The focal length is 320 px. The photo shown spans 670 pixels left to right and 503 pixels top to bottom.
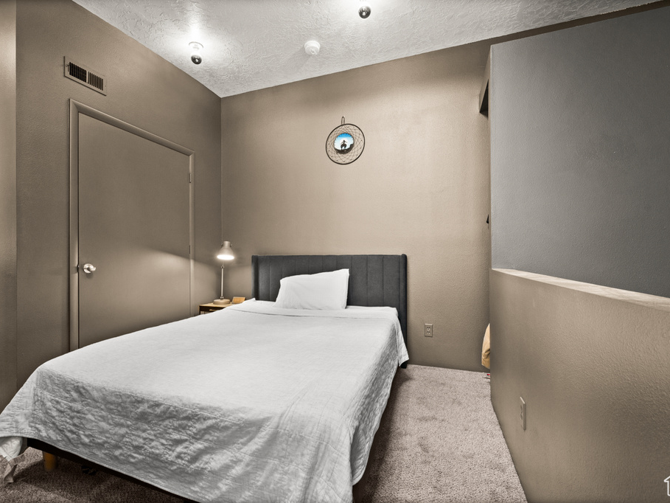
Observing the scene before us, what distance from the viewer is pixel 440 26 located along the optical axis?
2706 millimetres

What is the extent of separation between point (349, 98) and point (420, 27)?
2.90 feet

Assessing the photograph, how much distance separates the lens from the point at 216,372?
132 cm

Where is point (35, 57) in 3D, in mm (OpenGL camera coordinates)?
(-2005, 1296, -2018)

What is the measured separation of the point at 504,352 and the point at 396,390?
974mm

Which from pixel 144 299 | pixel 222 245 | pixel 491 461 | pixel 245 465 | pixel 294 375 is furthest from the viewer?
pixel 222 245

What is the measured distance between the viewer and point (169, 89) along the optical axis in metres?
3.11

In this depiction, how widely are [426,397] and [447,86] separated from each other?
8.96 ft

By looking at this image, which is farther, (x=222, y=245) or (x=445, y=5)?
(x=222, y=245)

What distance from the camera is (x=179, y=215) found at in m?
3.20

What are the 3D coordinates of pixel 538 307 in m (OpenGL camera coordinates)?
(0.79, -0.22, -1.28)

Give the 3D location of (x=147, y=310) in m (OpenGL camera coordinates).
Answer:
(-1.73, -0.55, -2.84)

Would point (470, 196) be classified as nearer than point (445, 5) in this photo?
No

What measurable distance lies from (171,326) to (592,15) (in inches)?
162

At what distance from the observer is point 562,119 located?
1967 mm

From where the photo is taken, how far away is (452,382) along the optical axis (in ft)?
8.81

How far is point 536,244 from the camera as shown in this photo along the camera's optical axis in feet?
6.55

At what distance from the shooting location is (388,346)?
201cm

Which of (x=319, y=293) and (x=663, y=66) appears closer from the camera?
(x=663, y=66)

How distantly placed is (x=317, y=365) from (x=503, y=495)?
0.98 m

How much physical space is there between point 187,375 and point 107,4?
2823mm

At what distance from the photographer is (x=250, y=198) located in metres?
3.68

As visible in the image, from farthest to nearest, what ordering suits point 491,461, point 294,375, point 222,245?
point 222,245 → point 491,461 → point 294,375
